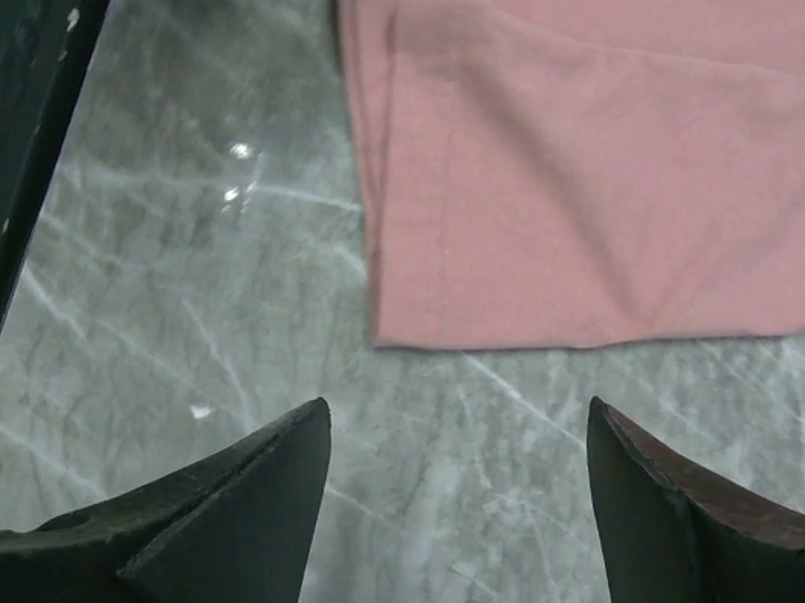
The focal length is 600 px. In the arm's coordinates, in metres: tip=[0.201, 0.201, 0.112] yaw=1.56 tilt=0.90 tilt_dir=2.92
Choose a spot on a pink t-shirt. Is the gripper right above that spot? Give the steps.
Pink t-shirt: at (605, 161)
Where the gripper would land: (404, 385)
Offset right in the picture ≈ 0.087 m
Offset up in the picture ≈ 0.097 m
Picture right, in the arm's axes = (cos(yaw), sin(yaw)) = (cos(1.56), sin(1.56)) = (0.011, 1.000)
Picture up, in the arm's axes = (-sin(yaw), cos(yaw)) = (-1.000, 0.011)
Move = offset right × picture right + offset up × picture up = 0.087 × (0.011, 1.000) + 0.097 × (-1.000, 0.011) = (-0.096, 0.088) m
New position = tip + move = (0.201, 0.201) + (-0.096, 0.088) = (0.105, 0.289) m
Length of the move = √((-0.096)² + 0.088²) = 0.130 m
Lined up (within 0.02 m)? 0.130 ≥ 0.02, so no
